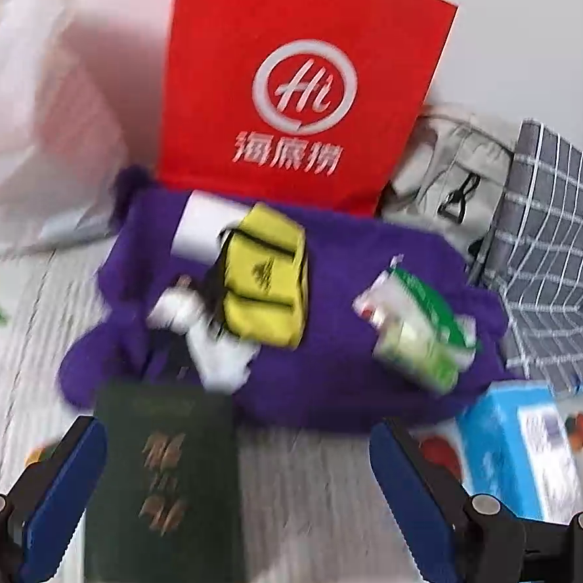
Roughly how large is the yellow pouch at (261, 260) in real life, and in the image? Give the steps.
True size ≈ 10.9 cm
Edge pixels: (261, 204), (261, 345)
Size in the image = 345 - 204 = 141 px
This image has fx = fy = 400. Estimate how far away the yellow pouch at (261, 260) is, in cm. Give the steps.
Distance from the camera = focal length * true size / size in the image = 400 * 10.9 / 141 = 30.9 cm
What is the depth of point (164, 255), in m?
0.347
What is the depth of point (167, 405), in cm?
20.8
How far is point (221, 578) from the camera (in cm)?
15.9
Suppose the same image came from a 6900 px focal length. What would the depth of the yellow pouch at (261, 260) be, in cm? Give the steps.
Distance from the camera = focal length * true size / size in the image = 6900 * 10.9 / 141 = 533.4 cm
